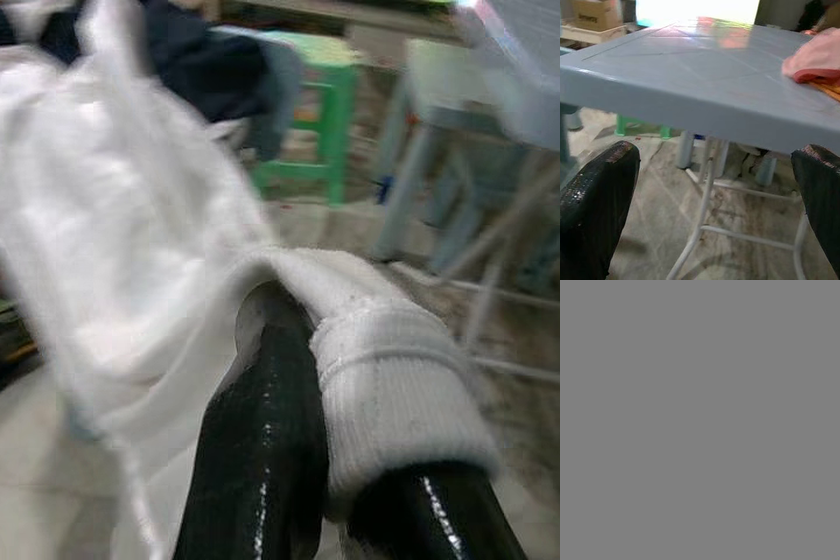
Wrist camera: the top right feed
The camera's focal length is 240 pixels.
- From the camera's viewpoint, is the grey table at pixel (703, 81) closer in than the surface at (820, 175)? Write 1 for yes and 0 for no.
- 0
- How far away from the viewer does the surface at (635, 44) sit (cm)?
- 38.7 centimeters
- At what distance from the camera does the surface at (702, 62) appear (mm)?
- 361 millimeters
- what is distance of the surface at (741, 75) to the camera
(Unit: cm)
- 33.3 centimeters
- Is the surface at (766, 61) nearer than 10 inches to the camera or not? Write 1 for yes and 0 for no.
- 0
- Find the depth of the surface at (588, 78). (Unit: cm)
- 25.1 centimeters
